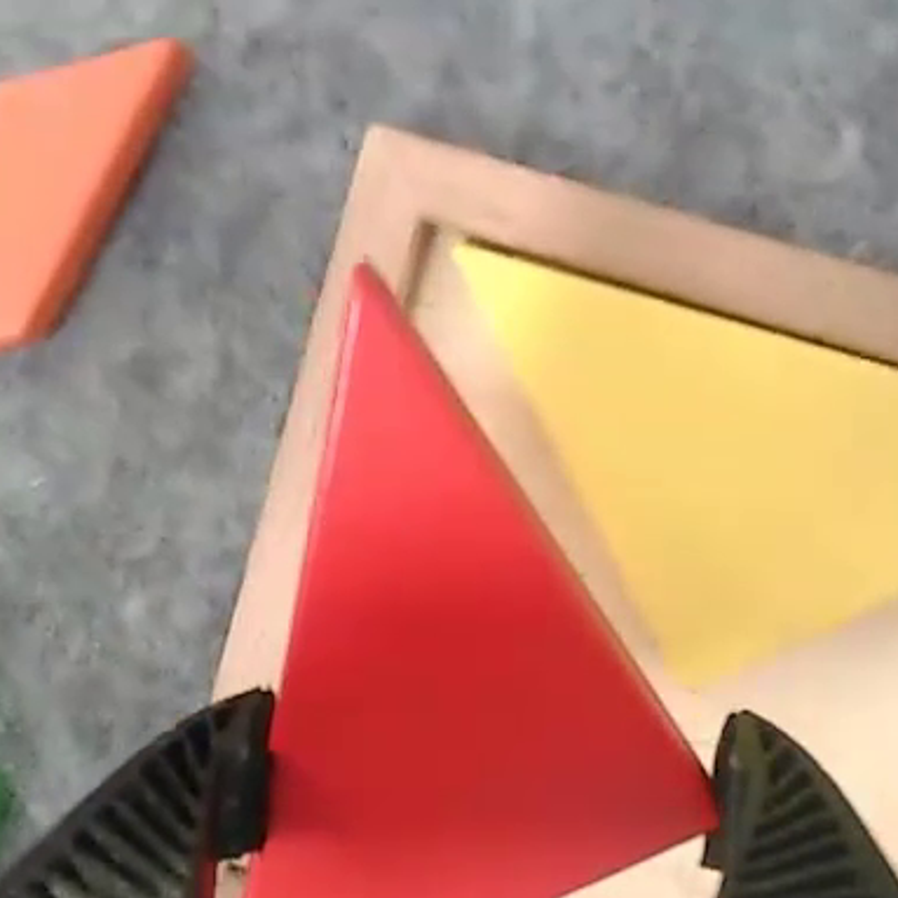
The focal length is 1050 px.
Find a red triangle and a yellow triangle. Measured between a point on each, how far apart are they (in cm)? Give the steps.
Red triangle: pixel (439, 702), depth ≈ 11.2 cm
Yellow triangle: pixel (756, 470), depth ≈ 14.3 cm
Difference across the image ≈ 5.1 cm
Depth difference = 14.3 − 11.2 = 3.1 cm
Straight-line distance = √(difference across the image² + depth difference²) = √(5.1² + 3.1²) = 6.0 cm
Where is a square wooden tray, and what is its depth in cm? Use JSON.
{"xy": [662, 233], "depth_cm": 14.5}
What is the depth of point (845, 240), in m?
0.145
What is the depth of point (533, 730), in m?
0.113
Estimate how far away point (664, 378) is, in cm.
14.3
